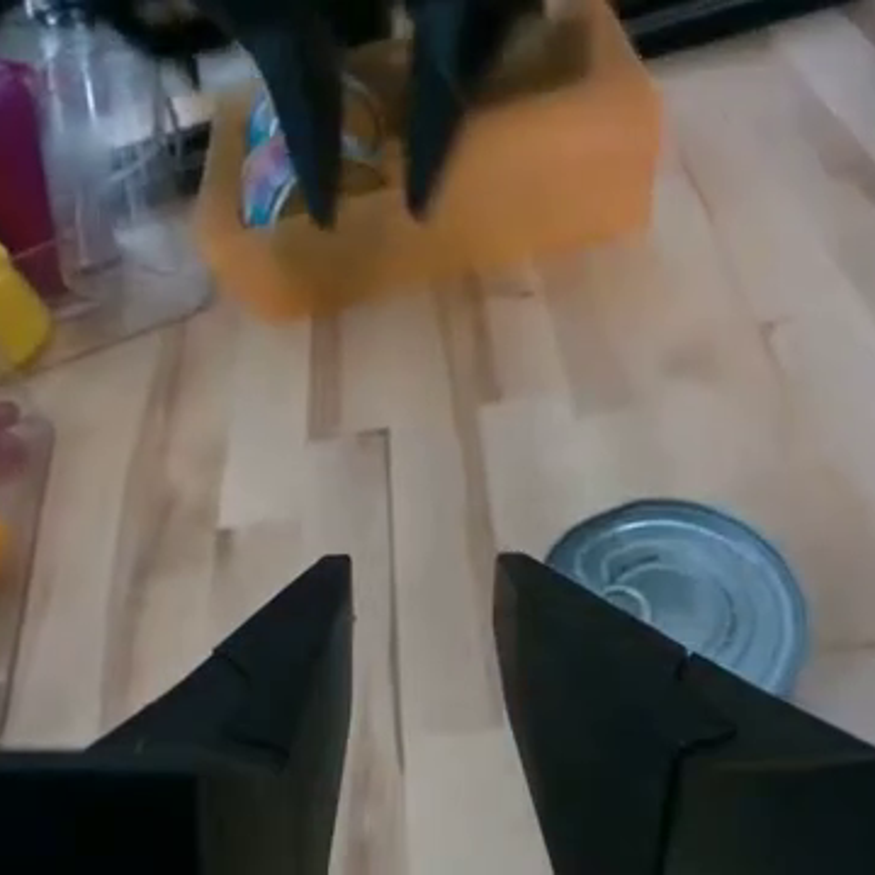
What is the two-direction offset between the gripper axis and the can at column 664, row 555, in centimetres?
9.6 centimetres right, then 7.2 centimetres down

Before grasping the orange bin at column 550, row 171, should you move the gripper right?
yes

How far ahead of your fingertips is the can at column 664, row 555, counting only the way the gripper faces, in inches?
around 5.7 inches

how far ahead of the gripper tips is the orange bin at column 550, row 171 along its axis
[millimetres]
around 324 millimetres

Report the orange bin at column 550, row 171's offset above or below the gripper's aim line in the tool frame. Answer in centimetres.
5.0 centimetres up

